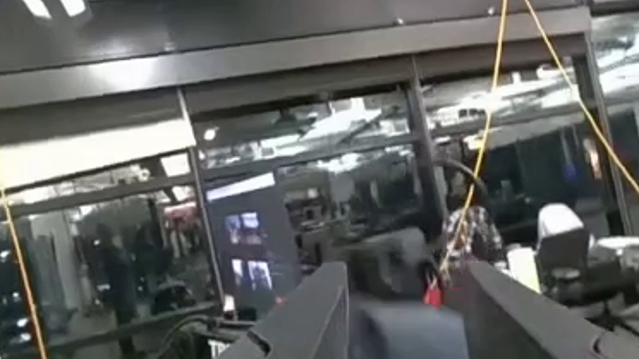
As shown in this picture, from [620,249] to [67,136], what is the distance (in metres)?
3.398

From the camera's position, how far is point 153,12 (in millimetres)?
3776

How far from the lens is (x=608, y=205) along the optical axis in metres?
4.470

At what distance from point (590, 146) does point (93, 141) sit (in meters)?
3.790

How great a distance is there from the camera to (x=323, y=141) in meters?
4.125

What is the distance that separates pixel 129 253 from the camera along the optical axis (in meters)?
3.738

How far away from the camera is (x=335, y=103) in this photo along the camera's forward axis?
13.635 feet

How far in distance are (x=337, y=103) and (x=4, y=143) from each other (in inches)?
86.51

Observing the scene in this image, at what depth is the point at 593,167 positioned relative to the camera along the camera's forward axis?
4.476 m

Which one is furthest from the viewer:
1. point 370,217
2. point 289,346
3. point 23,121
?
point 370,217

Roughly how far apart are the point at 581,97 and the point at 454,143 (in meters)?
1.232

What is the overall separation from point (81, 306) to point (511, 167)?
10.714 ft

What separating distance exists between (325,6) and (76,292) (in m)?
2.558

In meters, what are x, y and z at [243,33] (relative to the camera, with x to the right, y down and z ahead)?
(-0.516, -1.001, 3.878)

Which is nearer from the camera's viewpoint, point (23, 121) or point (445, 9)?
point (23, 121)

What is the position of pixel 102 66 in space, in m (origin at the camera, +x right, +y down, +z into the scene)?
(-1.388, -0.728, 3.685)

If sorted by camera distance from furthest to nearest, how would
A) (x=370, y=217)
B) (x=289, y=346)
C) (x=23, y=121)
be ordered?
(x=370, y=217)
(x=23, y=121)
(x=289, y=346)

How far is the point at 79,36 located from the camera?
12.085 ft

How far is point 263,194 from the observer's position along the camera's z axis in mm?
1258

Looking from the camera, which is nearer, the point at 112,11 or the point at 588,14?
the point at 112,11

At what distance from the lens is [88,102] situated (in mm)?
3697

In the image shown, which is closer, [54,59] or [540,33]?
[54,59]

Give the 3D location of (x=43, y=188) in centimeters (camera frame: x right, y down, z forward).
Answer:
(-175.8, 5.7, 368.9)
